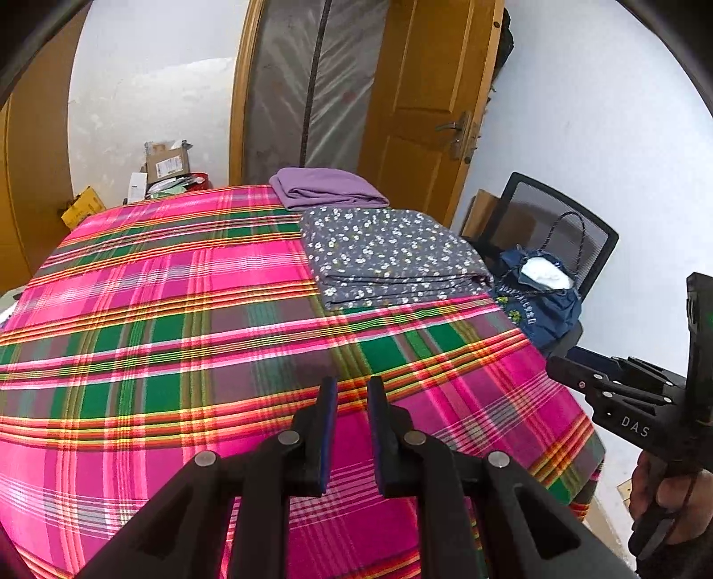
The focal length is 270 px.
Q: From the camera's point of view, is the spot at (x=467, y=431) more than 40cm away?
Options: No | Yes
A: No
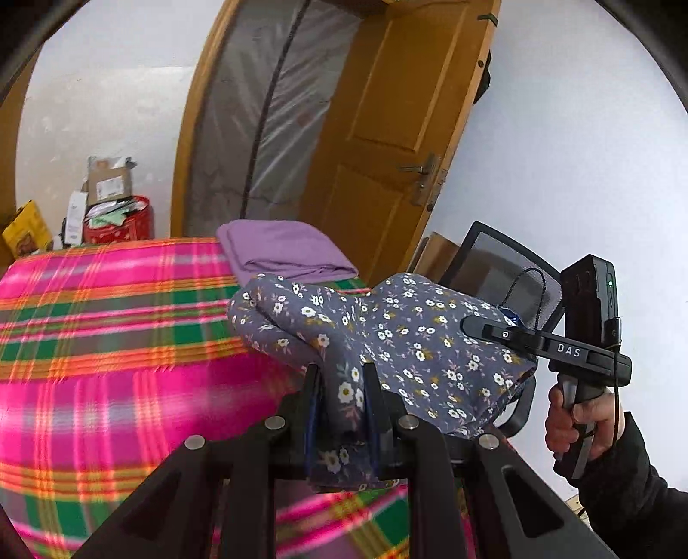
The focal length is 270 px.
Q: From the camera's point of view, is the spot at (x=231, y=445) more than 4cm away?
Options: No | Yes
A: Yes
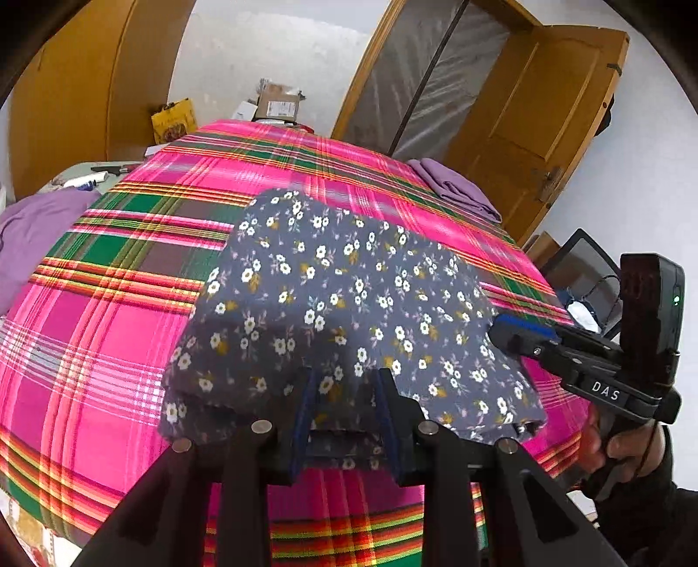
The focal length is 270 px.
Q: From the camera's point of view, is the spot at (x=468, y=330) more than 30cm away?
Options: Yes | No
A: No
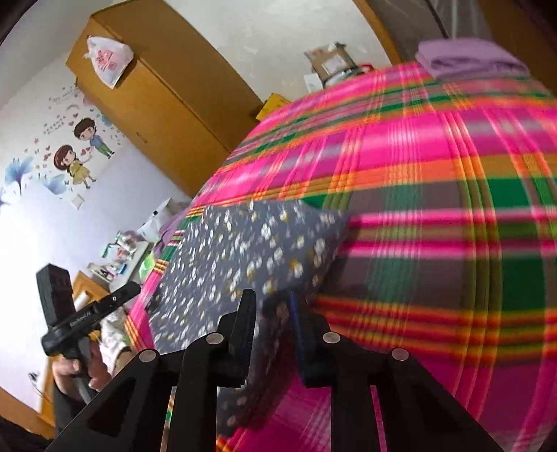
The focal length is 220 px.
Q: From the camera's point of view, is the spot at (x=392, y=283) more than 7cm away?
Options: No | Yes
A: Yes
